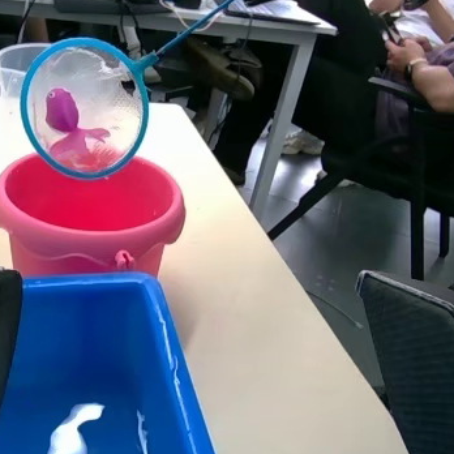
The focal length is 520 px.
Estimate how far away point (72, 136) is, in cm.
28.8
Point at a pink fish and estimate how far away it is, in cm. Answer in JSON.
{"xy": [61, 108], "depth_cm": 28.3}
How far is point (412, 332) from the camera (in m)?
0.079
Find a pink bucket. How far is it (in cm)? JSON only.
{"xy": [125, 239], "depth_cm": 28.7}
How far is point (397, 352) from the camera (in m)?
0.084
